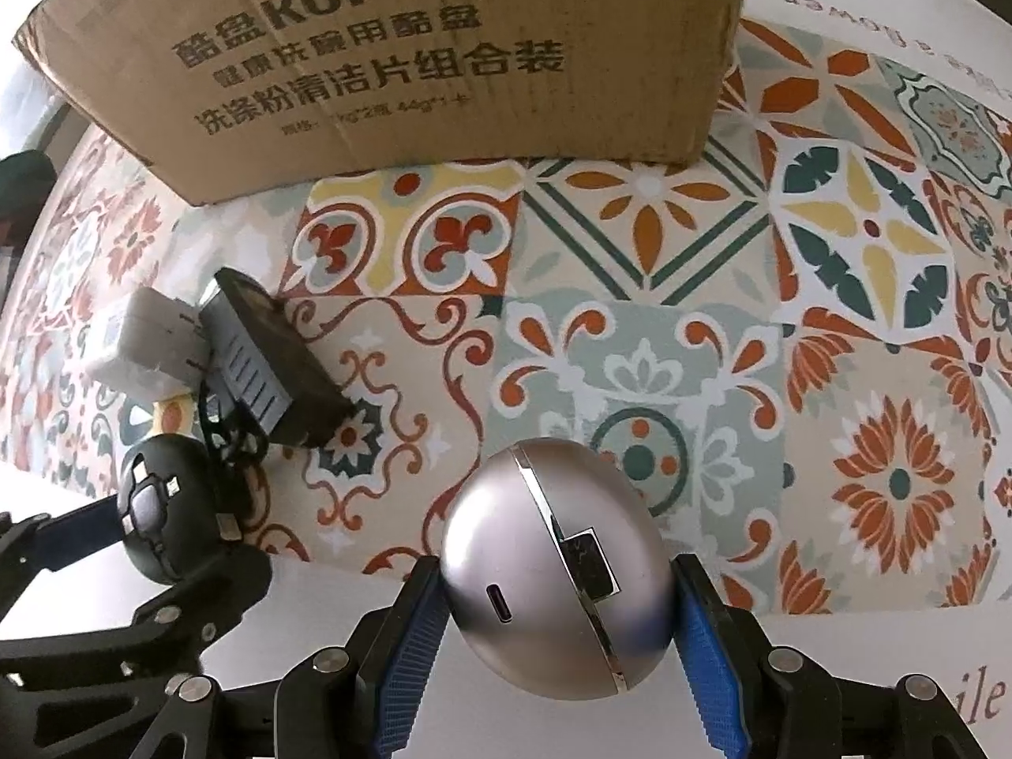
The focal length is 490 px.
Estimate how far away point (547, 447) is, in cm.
10.7
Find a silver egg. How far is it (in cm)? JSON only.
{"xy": [554, 571], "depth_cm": 9.7}
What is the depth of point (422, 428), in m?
0.146
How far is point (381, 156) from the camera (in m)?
0.153
